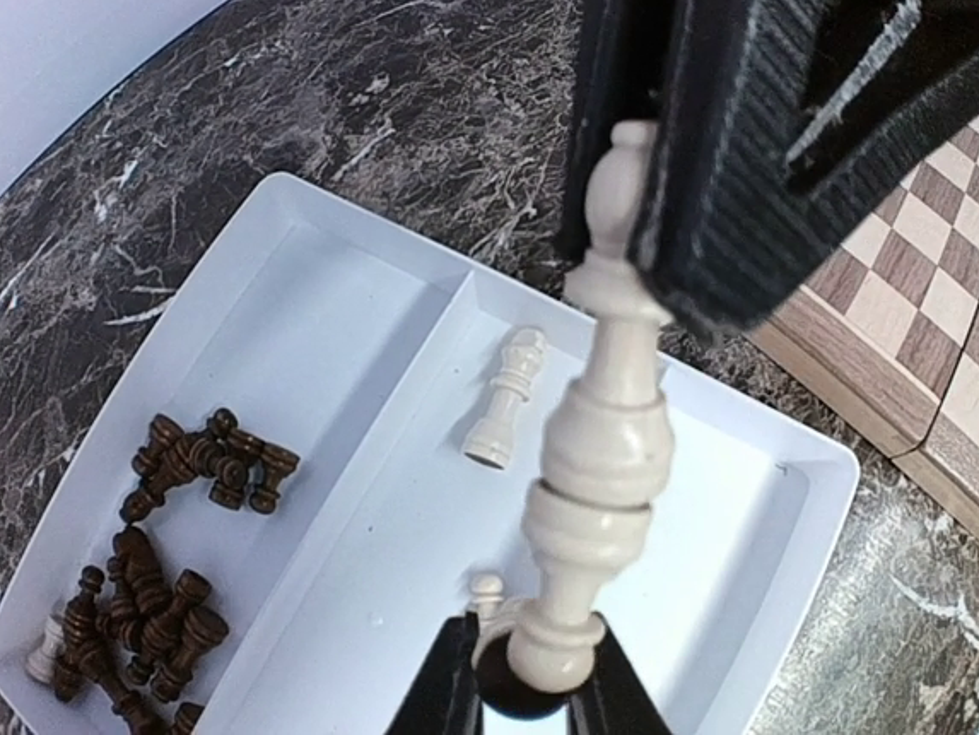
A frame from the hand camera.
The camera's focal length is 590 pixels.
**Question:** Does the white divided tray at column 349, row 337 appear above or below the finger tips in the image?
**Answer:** Above

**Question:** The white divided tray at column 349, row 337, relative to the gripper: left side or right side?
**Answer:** left

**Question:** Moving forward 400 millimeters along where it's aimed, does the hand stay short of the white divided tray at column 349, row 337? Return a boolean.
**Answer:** False

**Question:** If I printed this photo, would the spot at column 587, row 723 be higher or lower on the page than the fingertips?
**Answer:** Lower

